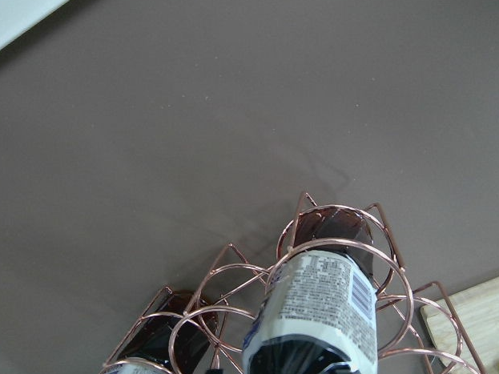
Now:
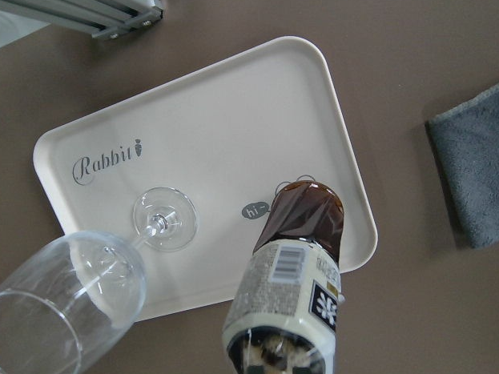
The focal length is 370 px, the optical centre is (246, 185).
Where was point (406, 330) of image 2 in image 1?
[265, 24]
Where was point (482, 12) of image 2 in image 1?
out of view
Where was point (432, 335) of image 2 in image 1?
[298, 23]
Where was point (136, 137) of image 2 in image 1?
out of view
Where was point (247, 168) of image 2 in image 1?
out of view
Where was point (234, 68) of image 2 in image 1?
out of view
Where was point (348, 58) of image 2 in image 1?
out of view
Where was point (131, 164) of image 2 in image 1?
out of view
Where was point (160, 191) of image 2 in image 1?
out of view
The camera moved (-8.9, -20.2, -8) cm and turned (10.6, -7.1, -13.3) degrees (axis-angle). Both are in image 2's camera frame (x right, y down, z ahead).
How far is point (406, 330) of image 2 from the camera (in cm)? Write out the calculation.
Same point in image 1: (265, 24)
Lens distortion: small
Corrected for the turn = (265, 24) rotated by (-10.6, 7.1, 13.3) degrees = (336, 111)
Disparity in y = 111 - 330 = -219 px
Pixels from centre = 111 - 185 = -74 px
Depth = (focal length * move down - pixels from centre * move ahead) / disparity = (370 * (-20.2) - (-74) * (-8)) / (-219) = (-7474 - 592) / (-219) = -8066 / (-219) = 36.8 cm
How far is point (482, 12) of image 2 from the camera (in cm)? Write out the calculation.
Same point in image 1: out of view, so can't triangulate
Depth ~ 29.2 cm
